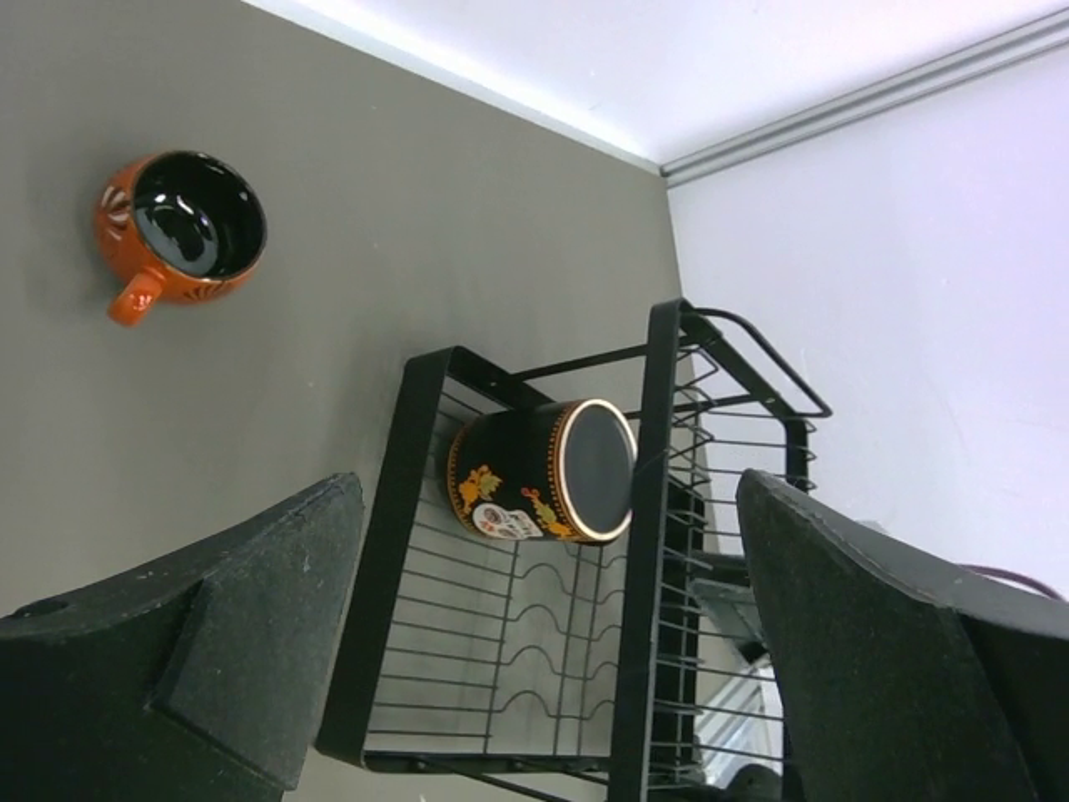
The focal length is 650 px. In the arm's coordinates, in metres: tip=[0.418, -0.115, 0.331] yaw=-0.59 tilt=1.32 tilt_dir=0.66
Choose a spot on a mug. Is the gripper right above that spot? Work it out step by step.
Mug: at (179, 224)
Where the gripper would land: (98, 545)
Offset right in the image: about 0.003 m
Offset up in the image: about 0.183 m
Image right, in the arm's axes = (cos(yaw), sin(yaw)) = (cos(-0.59), sin(-0.59)) = (0.831, -0.556)
Image up, in the arm's axes = (-sin(yaw), cos(yaw)) = (0.556, 0.831)
Move = offset right * image right + offset up * image up = 0.003 * (0.831, -0.556) + 0.183 * (0.556, 0.831) = (0.104, 0.150) m
Target = tip + move = (0.418, -0.115) + (0.104, 0.150) = (0.522, 0.035) m
Length of the move = sqrt(0.104^2 + 0.150^2) = 0.183 m
Lined up (within 0.02 m)? 0.183 >= 0.02, so no
